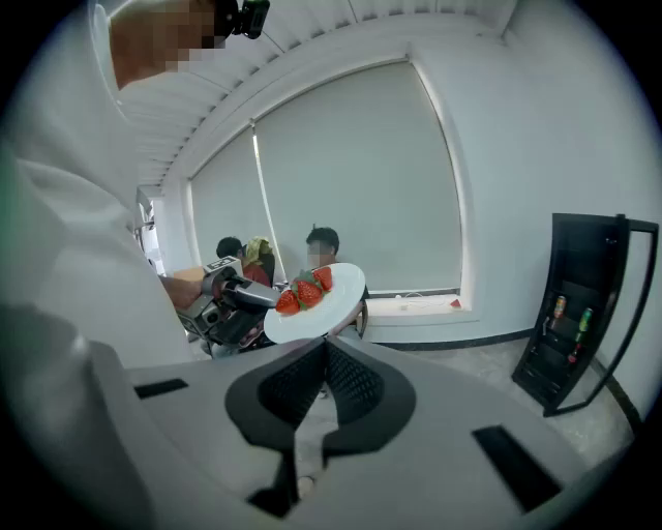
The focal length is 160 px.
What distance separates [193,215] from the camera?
6.579 ft

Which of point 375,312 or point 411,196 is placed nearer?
point 411,196

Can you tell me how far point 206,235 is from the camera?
197.5cm

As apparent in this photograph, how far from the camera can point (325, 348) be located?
0.099 m

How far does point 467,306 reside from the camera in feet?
3.089

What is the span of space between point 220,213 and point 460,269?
2.655 metres

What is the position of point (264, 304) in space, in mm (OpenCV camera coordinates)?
(-100, 63, 219)

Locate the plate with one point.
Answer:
(321, 305)

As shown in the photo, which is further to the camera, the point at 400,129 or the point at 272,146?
the point at 272,146

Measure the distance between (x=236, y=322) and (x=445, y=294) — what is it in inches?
56.11

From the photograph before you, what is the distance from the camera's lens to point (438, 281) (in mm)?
1110

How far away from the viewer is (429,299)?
45.38 inches

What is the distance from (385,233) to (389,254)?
168 millimetres

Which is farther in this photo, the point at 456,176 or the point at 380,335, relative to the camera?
the point at 380,335

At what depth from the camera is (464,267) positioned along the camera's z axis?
38.12 inches

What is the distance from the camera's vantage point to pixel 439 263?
1070 mm

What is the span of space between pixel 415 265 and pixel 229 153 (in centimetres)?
237.8

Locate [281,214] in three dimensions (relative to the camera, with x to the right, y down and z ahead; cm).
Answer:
(-48.0, -46.5, 144.6)
